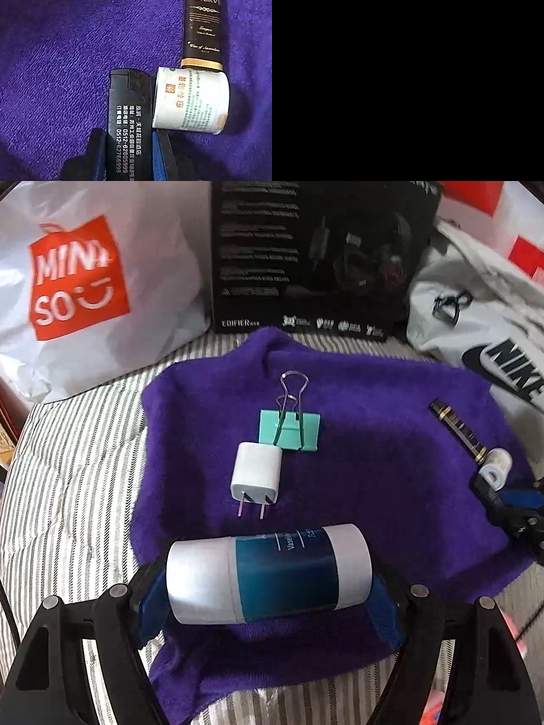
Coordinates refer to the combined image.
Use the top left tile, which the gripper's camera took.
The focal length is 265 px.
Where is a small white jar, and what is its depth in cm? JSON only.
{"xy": [190, 100], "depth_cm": 10.7}
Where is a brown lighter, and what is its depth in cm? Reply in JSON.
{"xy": [203, 19], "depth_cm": 14.1}
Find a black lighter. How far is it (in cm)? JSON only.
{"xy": [129, 122], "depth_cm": 11.9}
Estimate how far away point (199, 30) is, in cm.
13.9
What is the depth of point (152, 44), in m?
0.15
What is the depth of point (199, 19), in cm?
14.1
